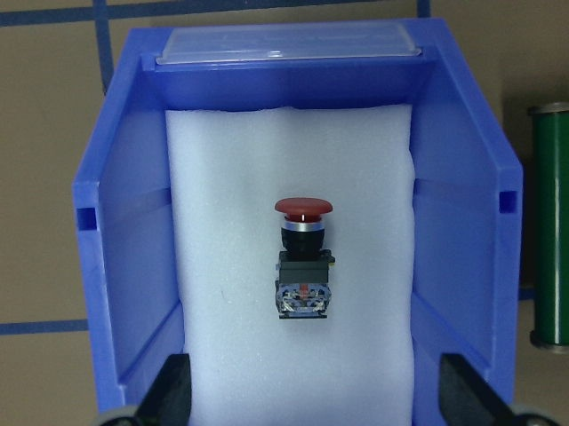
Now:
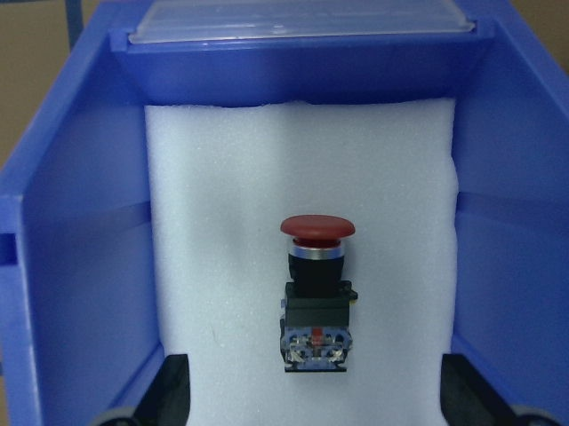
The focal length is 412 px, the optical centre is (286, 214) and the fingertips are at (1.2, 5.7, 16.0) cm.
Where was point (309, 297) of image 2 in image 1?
[297, 261]
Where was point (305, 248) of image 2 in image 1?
[294, 223]
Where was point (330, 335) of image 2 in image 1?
[314, 289]
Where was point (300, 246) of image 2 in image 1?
[290, 221]
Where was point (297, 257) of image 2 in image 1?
[288, 230]
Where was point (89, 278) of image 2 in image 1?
[133, 243]
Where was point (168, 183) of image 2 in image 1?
[185, 172]
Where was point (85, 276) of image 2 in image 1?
[131, 241]
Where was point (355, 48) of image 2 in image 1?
[331, 68]
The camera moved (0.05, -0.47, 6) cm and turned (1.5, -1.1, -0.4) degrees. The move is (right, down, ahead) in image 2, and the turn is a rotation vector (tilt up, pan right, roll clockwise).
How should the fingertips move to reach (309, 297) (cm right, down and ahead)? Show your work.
In image 1: (297, 261)
Lens distortion: small
Without the rotation = (297, 261) rotated by (-1.5, 1.1, 0.4) degrees = (305, 272)
Disparity in y = 272 - 297 = -25 px
Pixels from centre = 272 - 214 = 58 px
Depth = (focal length * move down - pixels from centre * move ahead) / disparity = (412 * (-0.47) - 58 * 6) / (-25) = (-193.64 - 348) / (-25) = -541.64 / (-25) = 21.7 cm
Right of the camera = (x - centre x) * depth / focal length = (309 - 286) * 21.7 / 412 = 1.2 cm
Down from the camera = (y - centre y) * depth / focal length = (297 - 214) * 21.7 / 412 = 4.4 cm
Offset = (right, down, depth) - fingertips = (1.2, 4.4, 21.7) - (1.2, 5.7, 16.0) = (0.0, -1.3, 5.7) cm
Between the fingers? no
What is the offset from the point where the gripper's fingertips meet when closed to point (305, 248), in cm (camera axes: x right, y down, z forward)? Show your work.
In image 1: (294, 223)
Lens distortion: small, but the point shifts too little to triangulate reliably
Estimated depth ~ 20.4 cm
Right of the camera = (x - centre x) * depth / focal length = (305 - 286) * 20.4 / 412 = 0.9 cm
Down from the camera = (y - centre y) * depth / focal length = (248 - 214) * 20.4 / 412 = 1.7 cm
Offset = (right, down, depth) - fingertips = (0.9, 1.7, 20.4) - (1.2, 5.7, 16.0) = (-0.3, -4.0, 4.4) cm
Between the fingers? no
